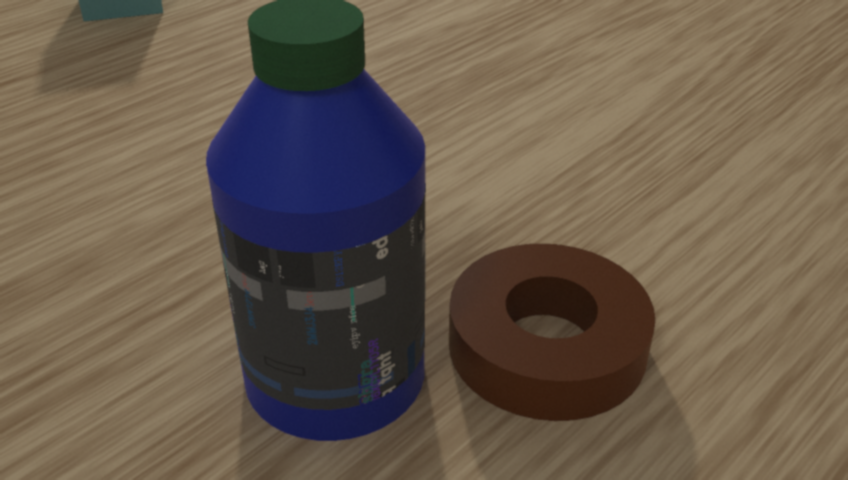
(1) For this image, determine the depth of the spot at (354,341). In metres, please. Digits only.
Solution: 0.263
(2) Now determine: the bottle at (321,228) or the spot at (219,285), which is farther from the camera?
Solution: spot at (219,285)
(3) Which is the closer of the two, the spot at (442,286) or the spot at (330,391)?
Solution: spot at (330,391)
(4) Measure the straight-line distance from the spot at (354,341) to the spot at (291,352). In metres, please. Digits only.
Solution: 0.019
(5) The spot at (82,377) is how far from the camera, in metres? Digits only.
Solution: 0.309
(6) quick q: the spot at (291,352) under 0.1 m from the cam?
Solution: no
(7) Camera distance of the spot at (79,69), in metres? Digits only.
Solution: 0.491
